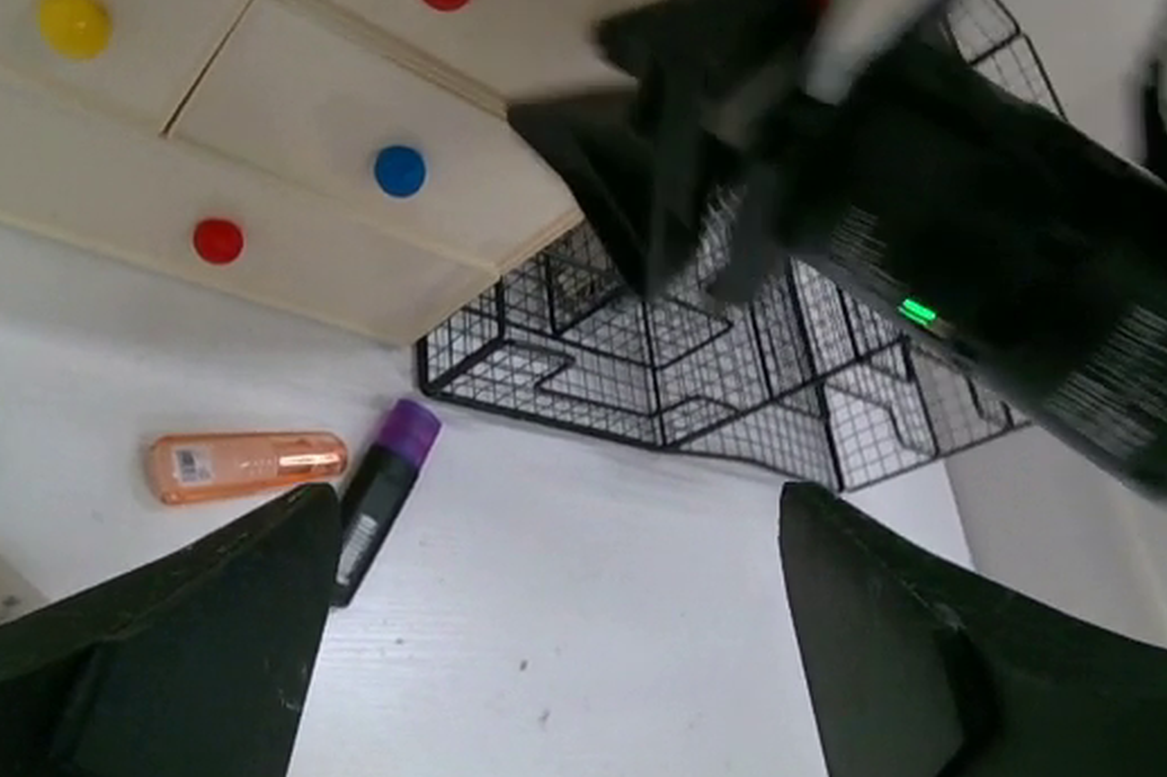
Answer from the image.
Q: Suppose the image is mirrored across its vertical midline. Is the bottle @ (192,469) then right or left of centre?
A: right
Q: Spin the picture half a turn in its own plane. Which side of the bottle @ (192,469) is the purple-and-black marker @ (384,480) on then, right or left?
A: left
